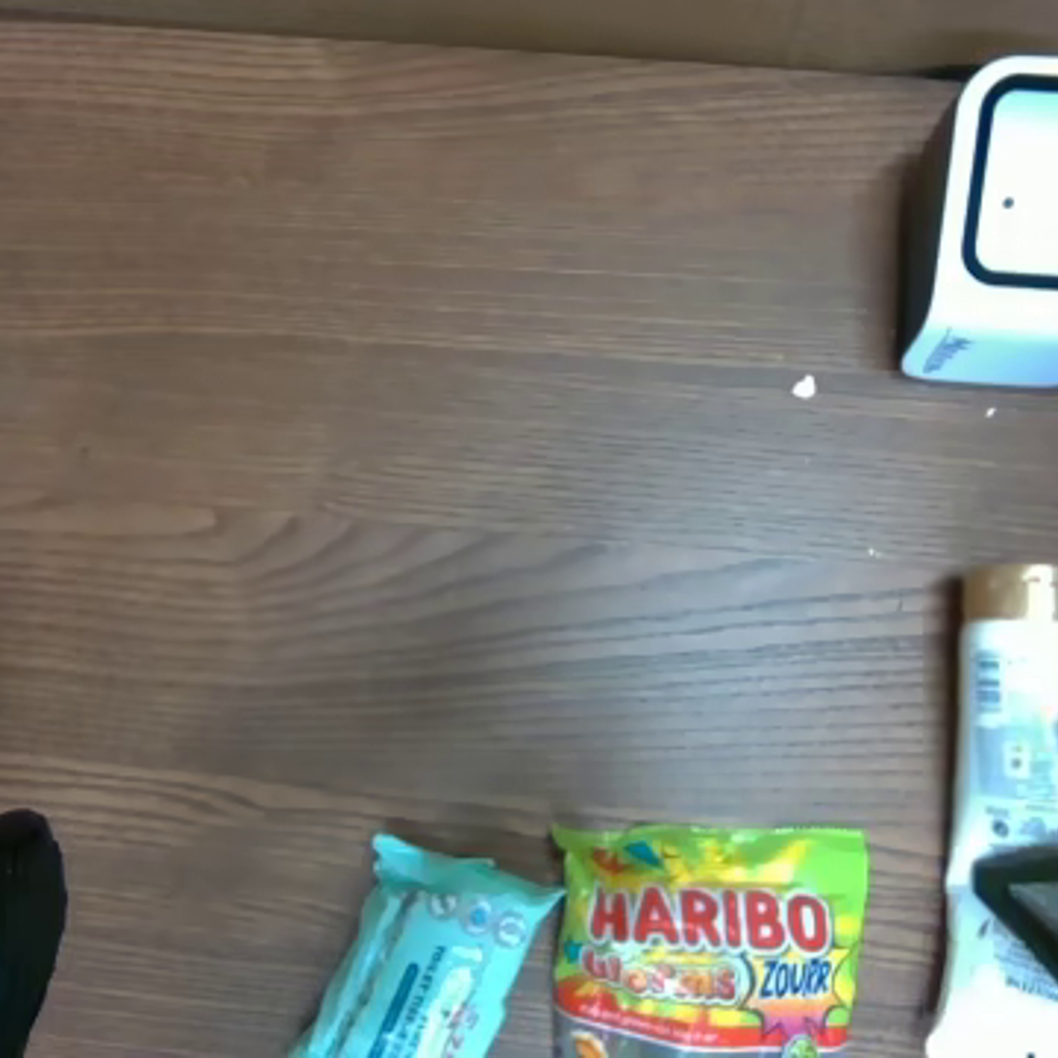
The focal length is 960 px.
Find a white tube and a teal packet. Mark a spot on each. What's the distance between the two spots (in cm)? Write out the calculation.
White tube: pixel (1027, 780), depth ≈ 39.9 cm
Teal packet: pixel (412, 1003), depth ≈ 38.9 cm
Gap in the image plane ≈ 27.2 cm
Depth gap = 39.9 - 38.9 = 1.0 cm
Straight-line distance = √(gap in the image plane² + depth gap²) = √(27.2² + 1.0²) = 27.2 cm
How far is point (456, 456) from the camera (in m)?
0.462
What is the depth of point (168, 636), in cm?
45.1
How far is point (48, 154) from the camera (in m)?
0.492
